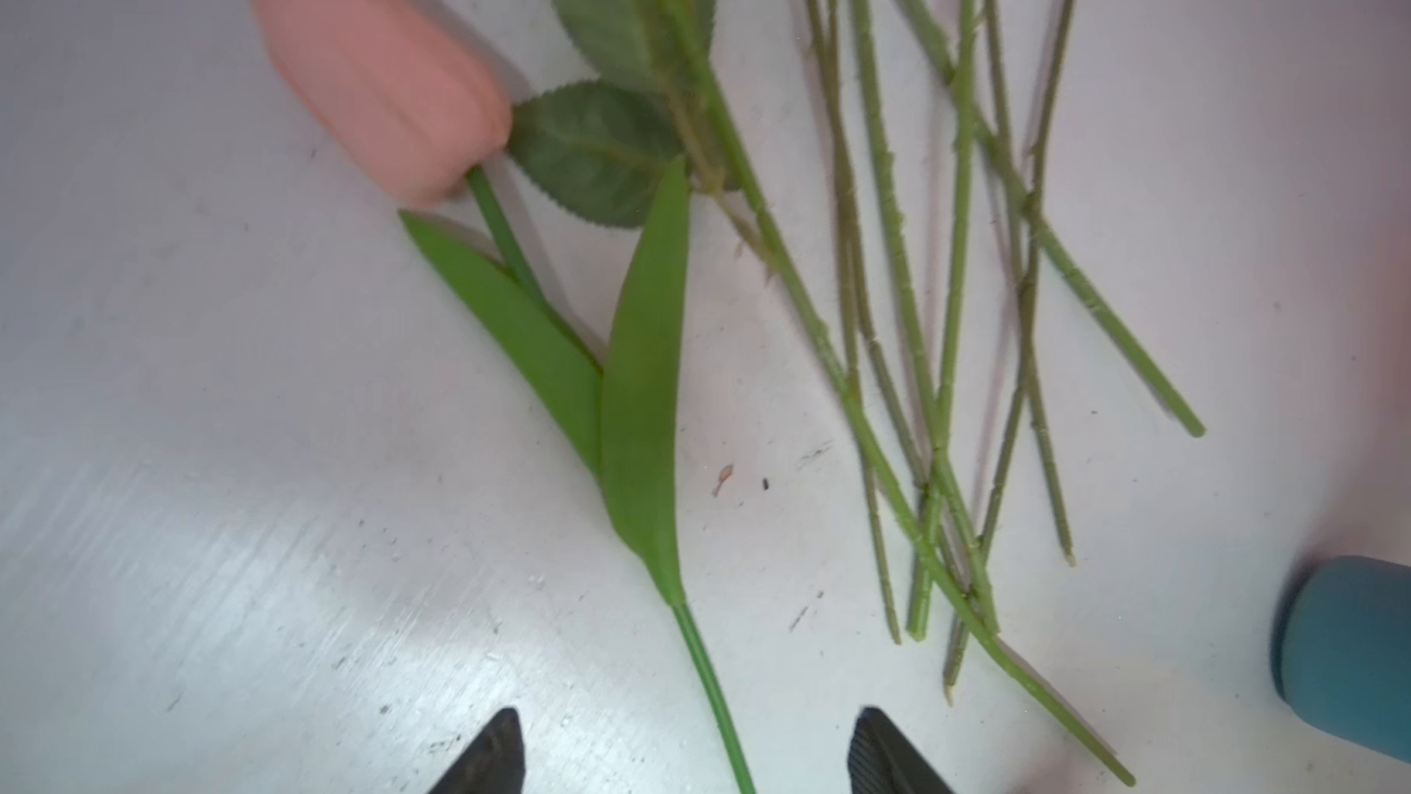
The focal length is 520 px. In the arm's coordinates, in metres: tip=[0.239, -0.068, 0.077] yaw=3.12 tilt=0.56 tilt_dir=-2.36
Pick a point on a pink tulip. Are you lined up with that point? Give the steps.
Pink tulip: at (388, 88)
Spot straight below the gripper: (599, 610)
Offset right in the picture ~ -0.046 m
Offset up in the picture ~ 0.115 m
Picture right, in the arm's axes = (cos(yaw), sin(yaw)) = (cos(3.12), sin(3.12)) = (-1.000, 0.022)
Picture up, in the arm's axes = (-sin(yaw), cos(yaw)) = (-0.022, -1.000)
Move = offset right * picture right + offset up * picture up = -0.046 * (-1.000, 0.022) + 0.115 * (-0.022, -1.000) = (0.043, -0.116) m
New position = tip + move = (0.239, -0.068) + (0.043, -0.116) = (0.282, -0.184) m
Distance to move = sqrt(0.043**2 + (-0.116)**2) = 0.124 m
Lined up (within 0.02 m)? 0.124 >= 0.02, so no
